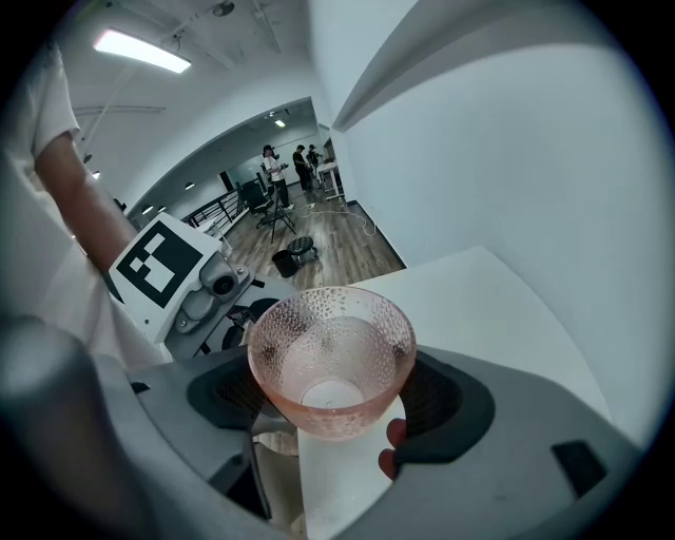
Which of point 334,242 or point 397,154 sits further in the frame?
point 334,242

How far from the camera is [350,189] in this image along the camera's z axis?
10.276 feet

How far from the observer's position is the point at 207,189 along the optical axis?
4084 mm

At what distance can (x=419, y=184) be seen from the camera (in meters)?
0.81

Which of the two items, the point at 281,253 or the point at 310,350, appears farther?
the point at 281,253

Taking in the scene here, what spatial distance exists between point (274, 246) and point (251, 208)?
1998mm

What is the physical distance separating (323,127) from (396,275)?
3605 mm

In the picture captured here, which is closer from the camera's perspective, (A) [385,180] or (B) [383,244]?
(A) [385,180]

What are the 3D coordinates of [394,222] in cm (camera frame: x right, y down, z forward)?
(56.4, -44.2, 142.0)

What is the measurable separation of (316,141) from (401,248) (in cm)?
509.5

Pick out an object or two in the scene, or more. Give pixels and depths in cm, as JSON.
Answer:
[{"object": "cup", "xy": [328, 353], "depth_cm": 9.4}]

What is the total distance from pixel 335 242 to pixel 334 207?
1576mm

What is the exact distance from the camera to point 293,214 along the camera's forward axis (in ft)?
12.82

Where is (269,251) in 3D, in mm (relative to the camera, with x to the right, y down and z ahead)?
(-1155, -302, 2673)

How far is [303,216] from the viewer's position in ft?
11.78

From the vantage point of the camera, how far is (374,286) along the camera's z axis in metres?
0.43

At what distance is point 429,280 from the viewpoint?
1.279 ft

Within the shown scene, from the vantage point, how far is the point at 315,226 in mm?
2990
